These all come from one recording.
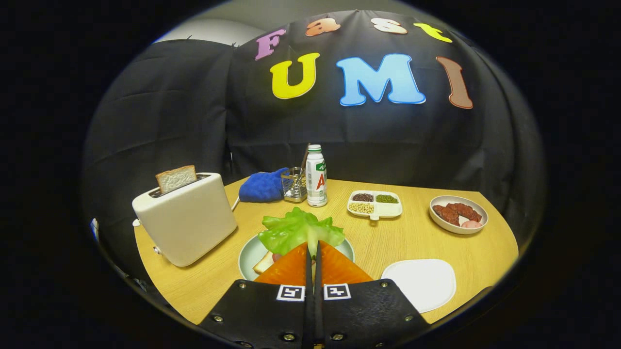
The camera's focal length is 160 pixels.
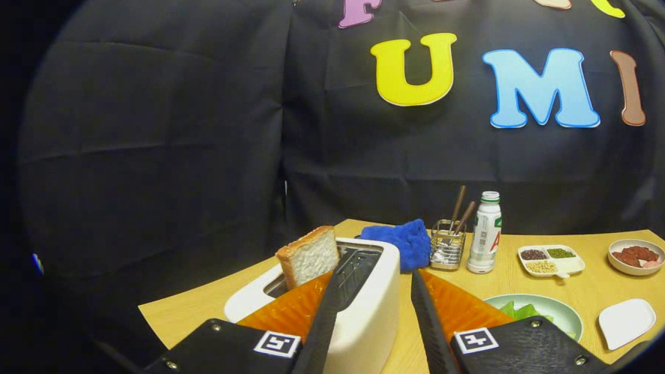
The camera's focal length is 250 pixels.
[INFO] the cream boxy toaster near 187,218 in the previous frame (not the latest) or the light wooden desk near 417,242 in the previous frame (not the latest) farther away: light wooden desk
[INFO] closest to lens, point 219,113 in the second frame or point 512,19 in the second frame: point 512,19 in the second frame
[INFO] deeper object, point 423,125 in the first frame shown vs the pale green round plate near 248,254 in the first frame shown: point 423,125 in the first frame shown
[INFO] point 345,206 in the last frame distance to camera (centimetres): 96.6
